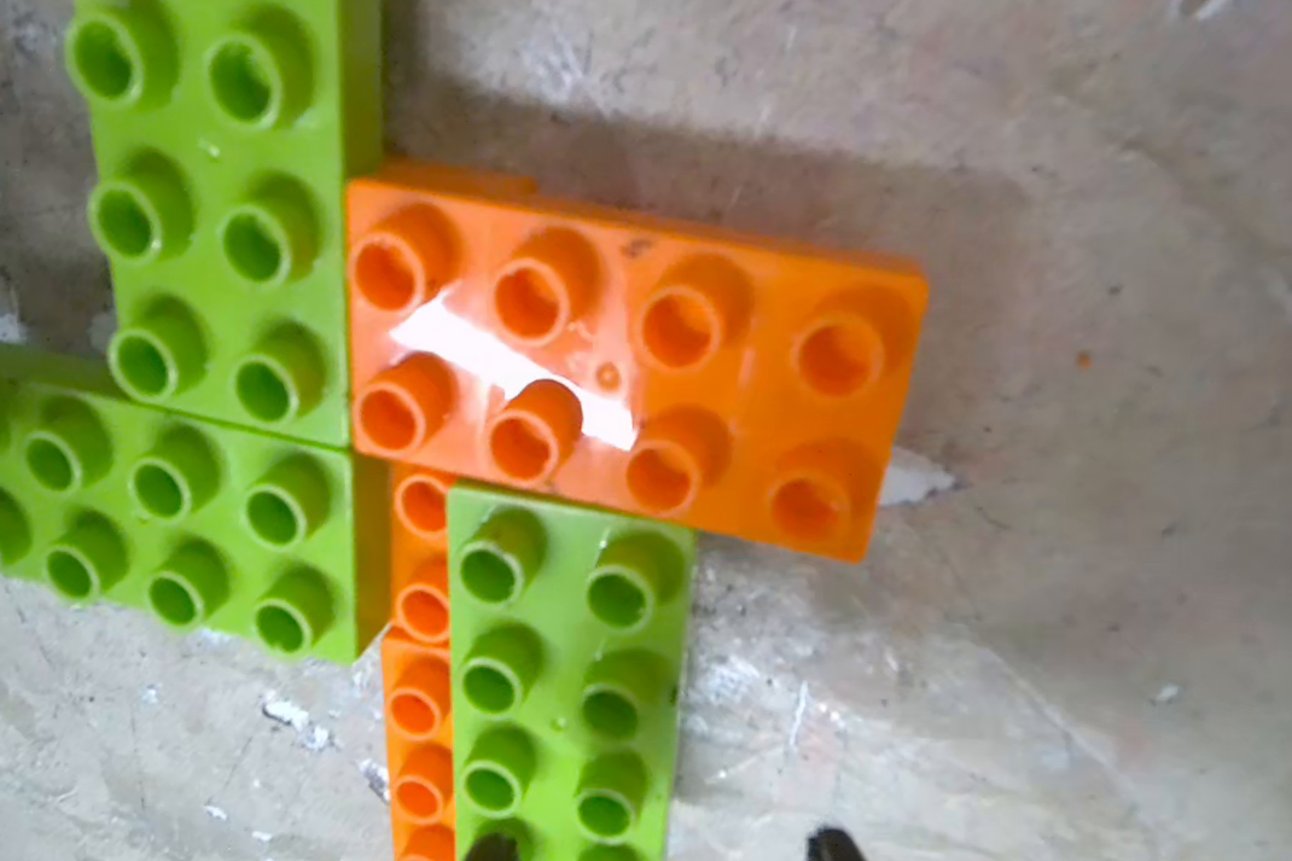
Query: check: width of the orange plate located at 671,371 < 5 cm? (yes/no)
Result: yes
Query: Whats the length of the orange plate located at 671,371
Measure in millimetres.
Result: 62 mm
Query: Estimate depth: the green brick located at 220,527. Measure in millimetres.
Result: 110 mm
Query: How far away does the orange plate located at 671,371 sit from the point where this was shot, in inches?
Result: 3.4 in
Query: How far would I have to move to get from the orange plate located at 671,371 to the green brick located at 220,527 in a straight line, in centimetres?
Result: 6.7 cm
